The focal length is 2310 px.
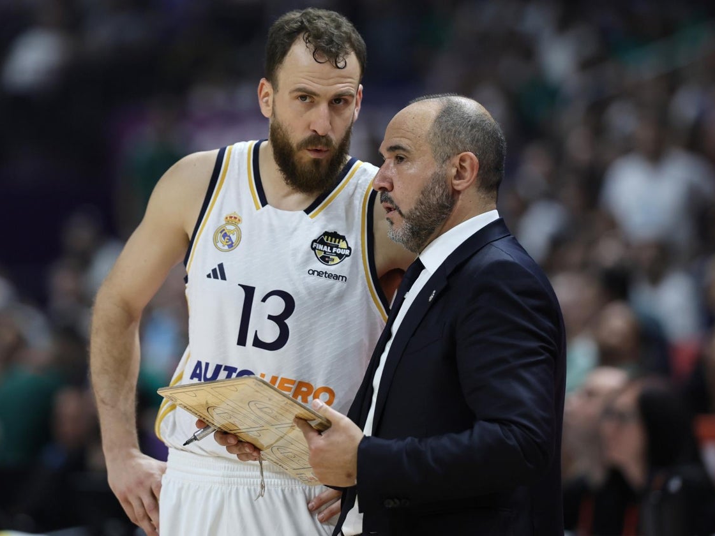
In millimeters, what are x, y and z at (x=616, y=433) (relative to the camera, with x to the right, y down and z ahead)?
(1266, 810, 11316)

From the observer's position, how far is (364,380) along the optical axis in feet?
21.8

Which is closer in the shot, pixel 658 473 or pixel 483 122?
pixel 483 122

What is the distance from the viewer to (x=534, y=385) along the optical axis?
5.81 metres

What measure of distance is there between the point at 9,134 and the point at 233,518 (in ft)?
71.0

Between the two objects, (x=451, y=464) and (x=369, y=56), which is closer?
(x=451, y=464)

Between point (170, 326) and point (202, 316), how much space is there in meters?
12.9

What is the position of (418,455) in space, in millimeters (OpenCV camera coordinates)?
(154, 473, 5840)

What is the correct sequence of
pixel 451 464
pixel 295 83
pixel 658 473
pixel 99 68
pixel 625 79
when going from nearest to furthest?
1. pixel 451 464
2. pixel 295 83
3. pixel 658 473
4. pixel 625 79
5. pixel 99 68

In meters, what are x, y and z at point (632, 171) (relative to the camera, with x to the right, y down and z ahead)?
(2.48, -0.87, 20.84)

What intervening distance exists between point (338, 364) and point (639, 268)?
1194cm

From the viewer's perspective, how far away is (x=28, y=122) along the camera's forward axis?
28.7 metres

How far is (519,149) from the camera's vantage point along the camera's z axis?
2532cm

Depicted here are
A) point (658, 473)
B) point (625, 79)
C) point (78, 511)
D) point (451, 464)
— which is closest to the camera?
point (451, 464)

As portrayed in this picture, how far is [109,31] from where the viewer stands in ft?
105

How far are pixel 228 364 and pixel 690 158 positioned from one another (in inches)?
529

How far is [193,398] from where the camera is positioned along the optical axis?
6.50 m

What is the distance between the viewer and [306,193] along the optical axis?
7796 mm

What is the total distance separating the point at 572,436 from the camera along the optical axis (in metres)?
12.1

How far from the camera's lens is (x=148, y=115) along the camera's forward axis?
27.8 m

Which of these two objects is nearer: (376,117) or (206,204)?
(206,204)

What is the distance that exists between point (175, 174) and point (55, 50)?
2367 centimetres

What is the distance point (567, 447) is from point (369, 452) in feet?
23.1
